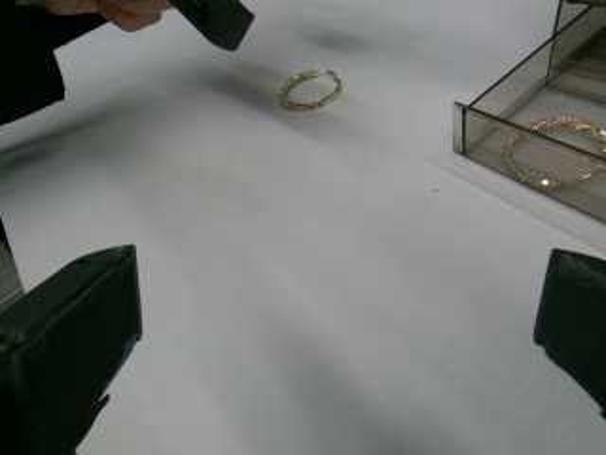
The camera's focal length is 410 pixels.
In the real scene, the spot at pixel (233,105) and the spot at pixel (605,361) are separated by 27.2 centimetres, point to point.
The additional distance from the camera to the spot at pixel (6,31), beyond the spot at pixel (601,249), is 11.4 centimetres.
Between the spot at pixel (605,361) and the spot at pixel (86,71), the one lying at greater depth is the spot at pixel (86,71).
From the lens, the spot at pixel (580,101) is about 21.0 centimetres away.
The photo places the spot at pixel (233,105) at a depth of 29.7 centimetres.
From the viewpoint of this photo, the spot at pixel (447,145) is 21.5 centimetres away.
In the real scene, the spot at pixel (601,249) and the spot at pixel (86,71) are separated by 46.5 centimetres, point to point.
